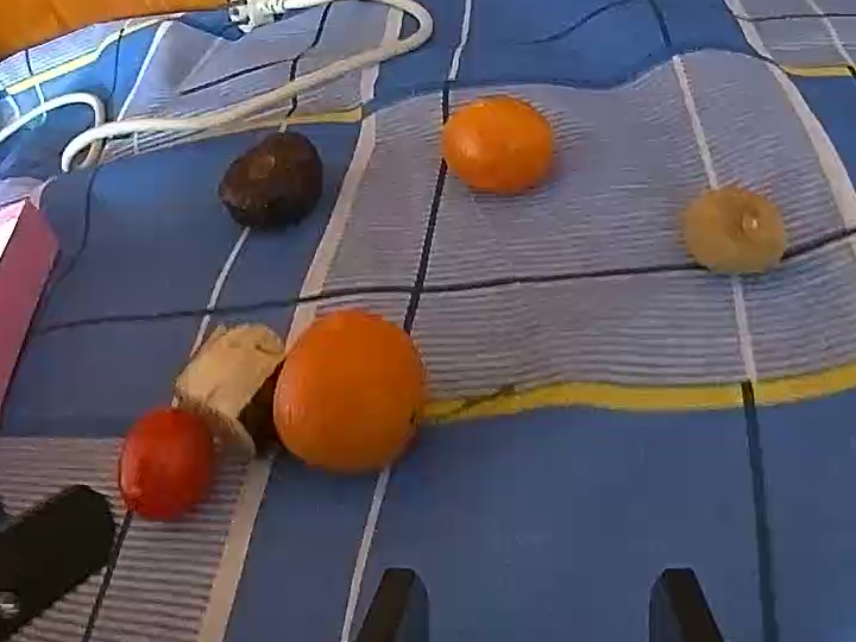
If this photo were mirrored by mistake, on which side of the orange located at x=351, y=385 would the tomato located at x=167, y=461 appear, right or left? Right
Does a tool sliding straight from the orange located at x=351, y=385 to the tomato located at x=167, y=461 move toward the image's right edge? No
